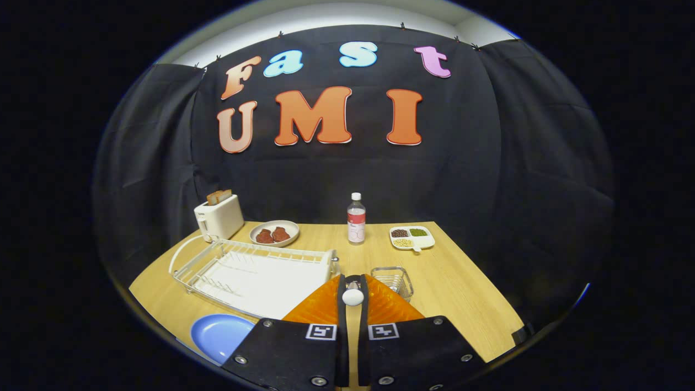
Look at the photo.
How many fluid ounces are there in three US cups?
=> Three US cups equal 24 US fluid ounces.
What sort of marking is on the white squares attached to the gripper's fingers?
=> They carry black-and-white blocky square patterns, like printed tracking markers.
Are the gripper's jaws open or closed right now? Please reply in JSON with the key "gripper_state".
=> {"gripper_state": "closed"}
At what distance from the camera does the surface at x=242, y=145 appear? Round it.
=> 30 inches.
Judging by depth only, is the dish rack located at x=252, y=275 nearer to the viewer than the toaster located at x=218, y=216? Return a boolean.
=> True
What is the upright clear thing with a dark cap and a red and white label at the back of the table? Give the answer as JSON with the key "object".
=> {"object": "bottle"}
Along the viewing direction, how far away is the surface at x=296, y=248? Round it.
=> 23 inches.
